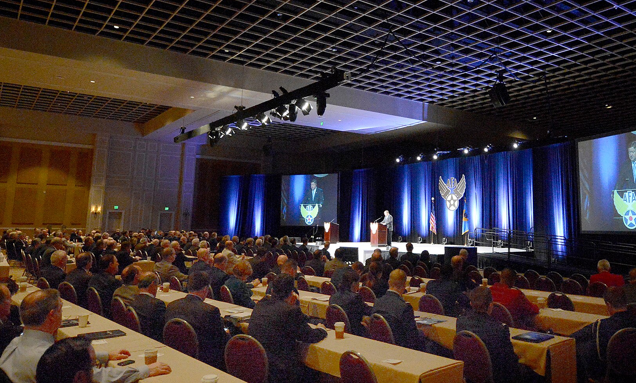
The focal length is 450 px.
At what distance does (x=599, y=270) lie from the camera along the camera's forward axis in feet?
22.5

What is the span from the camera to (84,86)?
40.9 feet

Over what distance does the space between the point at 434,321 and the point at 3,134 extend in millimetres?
22120

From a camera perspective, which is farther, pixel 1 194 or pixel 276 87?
pixel 1 194

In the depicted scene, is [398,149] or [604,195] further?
[398,149]

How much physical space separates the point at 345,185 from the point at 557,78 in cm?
1166

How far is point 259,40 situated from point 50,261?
6228 mm

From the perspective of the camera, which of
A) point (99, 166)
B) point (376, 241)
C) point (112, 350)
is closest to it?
point (112, 350)

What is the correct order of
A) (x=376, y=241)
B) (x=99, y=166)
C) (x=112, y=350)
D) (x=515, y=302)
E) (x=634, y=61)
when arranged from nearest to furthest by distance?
(x=112, y=350) < (x=515, y=302) < (x=634, y=61) < (x=376, y=241) < (x=99, y=166)

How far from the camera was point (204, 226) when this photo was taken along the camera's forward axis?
24.6 metres

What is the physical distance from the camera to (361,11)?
874cm

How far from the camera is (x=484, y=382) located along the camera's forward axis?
3.45 meters

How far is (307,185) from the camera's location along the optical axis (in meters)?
22.6

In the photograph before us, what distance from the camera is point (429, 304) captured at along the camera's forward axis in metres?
5.39

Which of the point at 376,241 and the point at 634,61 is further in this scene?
the point at 376,241

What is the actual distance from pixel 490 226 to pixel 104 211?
1734 centimetres

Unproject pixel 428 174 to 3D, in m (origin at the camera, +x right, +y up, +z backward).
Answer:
(4.91, 0.74, -19.88)

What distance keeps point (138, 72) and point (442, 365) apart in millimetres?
10062

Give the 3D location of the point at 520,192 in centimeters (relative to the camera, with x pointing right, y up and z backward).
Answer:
(743, -5, -1647)

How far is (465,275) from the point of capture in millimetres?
6034

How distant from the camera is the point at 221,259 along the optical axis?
23.2 feet

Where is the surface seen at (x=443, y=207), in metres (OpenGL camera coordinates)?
(5.37, -0.68, -19.11)

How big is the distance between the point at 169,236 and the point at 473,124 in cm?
1162
